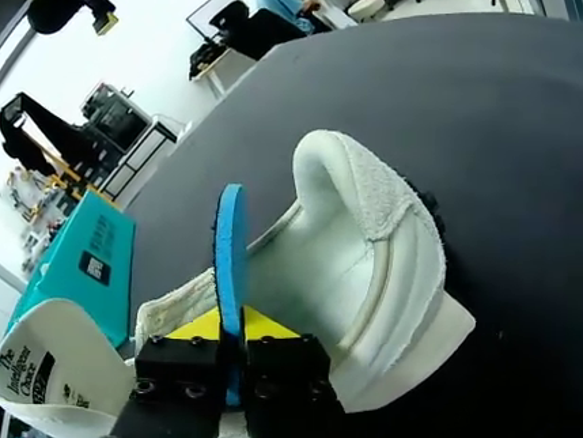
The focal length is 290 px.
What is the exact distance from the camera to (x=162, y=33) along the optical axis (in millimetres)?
2239

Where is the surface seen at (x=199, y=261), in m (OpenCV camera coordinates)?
(-0.109, 0.053, 0.329)

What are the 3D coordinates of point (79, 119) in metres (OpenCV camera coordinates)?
(-2.123, -1.015, 2.206)

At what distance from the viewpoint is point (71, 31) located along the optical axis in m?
1.779

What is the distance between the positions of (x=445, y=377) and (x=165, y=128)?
2.885m

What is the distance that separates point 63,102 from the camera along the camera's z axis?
2.054 metres

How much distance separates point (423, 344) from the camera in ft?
0.402

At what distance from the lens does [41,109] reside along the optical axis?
1.437 meters

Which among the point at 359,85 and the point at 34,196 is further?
the point at 34,196

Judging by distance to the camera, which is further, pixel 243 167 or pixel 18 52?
pixel 18 52

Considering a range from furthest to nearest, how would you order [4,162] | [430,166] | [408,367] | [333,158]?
[4,162] → [430,166] → [408,367] → [333,158]

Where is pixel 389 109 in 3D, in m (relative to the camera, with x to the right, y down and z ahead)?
(0.107, -0.111, 0.276)

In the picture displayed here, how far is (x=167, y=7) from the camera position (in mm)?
2138

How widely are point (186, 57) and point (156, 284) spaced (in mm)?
2860

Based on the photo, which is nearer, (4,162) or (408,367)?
(408,367)

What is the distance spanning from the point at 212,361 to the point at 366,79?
36.8 cm

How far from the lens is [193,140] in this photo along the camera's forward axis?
703mm

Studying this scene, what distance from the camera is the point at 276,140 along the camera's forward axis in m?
0.395

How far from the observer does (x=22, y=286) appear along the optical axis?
2039mm

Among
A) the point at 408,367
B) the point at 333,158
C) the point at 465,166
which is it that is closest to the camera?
the point at 333,158

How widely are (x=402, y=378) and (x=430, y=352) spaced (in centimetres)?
1.8

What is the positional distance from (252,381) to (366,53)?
0.455 m

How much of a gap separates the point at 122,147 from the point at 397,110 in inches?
101.20
